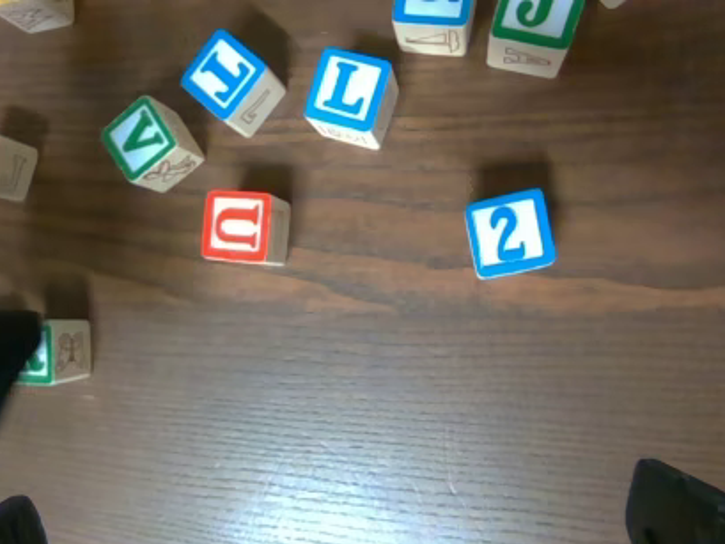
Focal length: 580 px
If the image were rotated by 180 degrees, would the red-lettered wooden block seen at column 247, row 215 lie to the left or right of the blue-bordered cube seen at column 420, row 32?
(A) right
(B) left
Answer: A
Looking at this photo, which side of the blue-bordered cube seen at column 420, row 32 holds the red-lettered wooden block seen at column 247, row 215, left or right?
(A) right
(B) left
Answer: B
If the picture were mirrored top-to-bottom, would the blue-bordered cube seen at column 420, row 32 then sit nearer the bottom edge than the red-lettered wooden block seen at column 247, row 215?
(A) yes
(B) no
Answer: A
